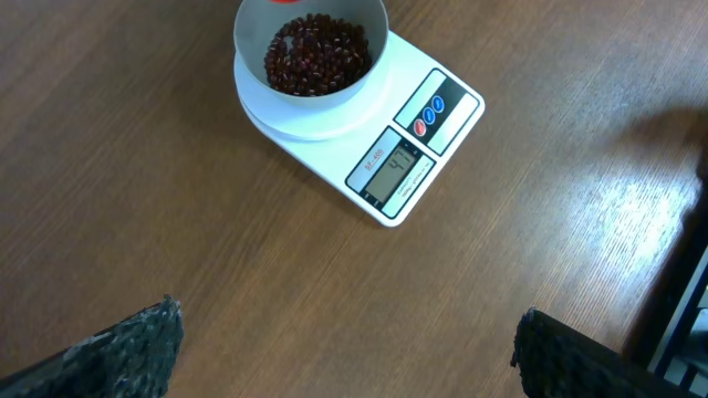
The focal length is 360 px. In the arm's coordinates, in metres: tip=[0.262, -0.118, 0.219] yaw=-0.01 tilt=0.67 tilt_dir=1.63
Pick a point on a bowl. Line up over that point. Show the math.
Bowl: pixel (263, 16)
Where the gripper would land: (366, 293)
Error right in the picture ≈ -0.086 m
Error up in the picture ≈ 0.230 m
Picture right, in the arm's axes = (cos(yaw), sin(yaw)) = (cos(-0.01), sin(-0.01)) = (1.000, -0.010)
Picture up, in the arm's axes = (-sin(yaw), cos(yaw)) = (0.010, 1.000)
Move = error right × picture right + error up × picture up = -0.086 × (1.000, -0.010) + 0.230 × (0.010, 1.000) = (-0.084, 0.231) m
New position = tip + move = (0.262, -0.118) + (-0.084, 0.231) = (0.178, 0.113) m
Distance to move = √((-0.084)² + 0.231²) = 0.246 m
Lined up before moving (within 0.02 m)? 0.246 ≥ 0.02, so no
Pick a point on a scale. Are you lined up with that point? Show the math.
Scale: pixel (377, 143)
Where the gripper would land: (366, 293)
Error right in the picture ≈ 0.011 m
Error up in the picture ≈ 0.132 m
Picture right, in the arm's axes = (cos(yaw), sin(yaw)) = (cos(-0.01), sin(-0.01)) = (1.000, -0.010)
Picture up, in the arm's axes = (-sin(yaw), cos(yaw)) = (0.010, 1.000)
Move = error right × picture right + error up × picture up = 0.011 × (1.000, -0.010) + 0.132 × (0.010, 1.000) = (0.012, 0.132) m
New position = tip + move = (0.262, -0.118) + (0.012, 0.132) = (0.274, 0.014) m
Distance to move = √(0.012² + 0.132²) = 0.133 m
Lined up (within 0.02 m)? 0.133 ≥ 0.02, so no
